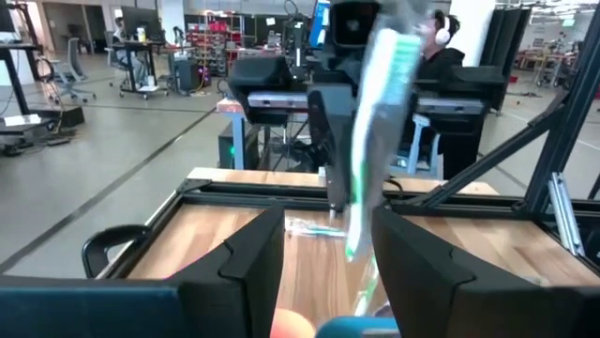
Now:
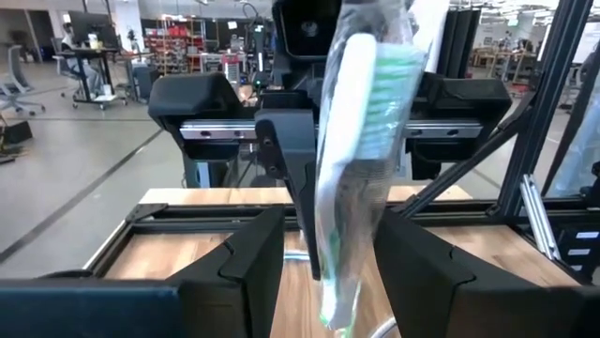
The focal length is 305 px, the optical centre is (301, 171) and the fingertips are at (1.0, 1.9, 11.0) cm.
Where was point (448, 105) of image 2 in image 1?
[458, 88]
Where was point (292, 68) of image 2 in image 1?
[337, 54]
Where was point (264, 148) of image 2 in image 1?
[312, 114]
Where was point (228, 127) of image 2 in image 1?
[284, 97]
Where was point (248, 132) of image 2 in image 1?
[299, 103]
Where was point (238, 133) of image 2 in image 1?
[291, 103]
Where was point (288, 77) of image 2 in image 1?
[333, 61]
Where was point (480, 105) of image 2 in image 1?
[484, 88]
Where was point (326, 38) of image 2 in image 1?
[364, 32]
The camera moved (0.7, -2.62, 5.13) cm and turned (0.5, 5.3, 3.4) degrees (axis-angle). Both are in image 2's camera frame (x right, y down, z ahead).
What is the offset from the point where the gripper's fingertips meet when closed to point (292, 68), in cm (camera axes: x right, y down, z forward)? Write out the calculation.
In image 1: (337, 54)
Lens distortion: small, but there's too little parallax to triangulate reliably
Estimated depth ≈ 16.5 cm
Right of the camera = (x − centre x) × depth / focal length = (292 − 301) × 16.5 / 305 = -0.5 cm
Down from the camera = (y − centre y) × depth / focal length = (68 − 171) × 16.5 / 305 = -5.6 cm
Offset = (right, down, depth) − fingertips = (-0.5, -5.6, 16.5) − (1.0, 1.9, 11.0) = (-1.5, -7.5, 5.5) cm
If I closed now, would that point be between the fingertips? no
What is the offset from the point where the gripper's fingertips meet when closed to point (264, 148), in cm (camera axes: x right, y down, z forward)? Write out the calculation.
In image 1: (312, 114)
Lens distortion: small
With the camera's turn undone = (312, 114) rotated by (-0.5, -5.3, -3.4) degrees = (280, 117)
Disparity in y = 117 − 148 = -31 px
Pixels from centre = 117 − 171 = -54 px
Depth = (focal length × move down − pixels from centre × move ahead) / disparity = (305 × (-2.62) − (-54) × 5.13) / (-31) = (-799.1 − (-277.02)) / (-31) = -522.08 / (-31) = 16.8 cm
Right of the camera = (x − centre x) × depth / focal length = (264 − 301) × 16.8 / 305 = -2.0 cm
Down from the camera = (y − centre y) × depth / focal length = (148 − 171) × 16.8 / 305 = -1.3 cm
Offset = (right, down, depth) − fingertips = (-2.0, -1.3, 16.8) − (1.0, 1.9, 11.0) = (-3.0, -3.2, 5.8) cm
If I closed now, would that point be between the fingertips? no
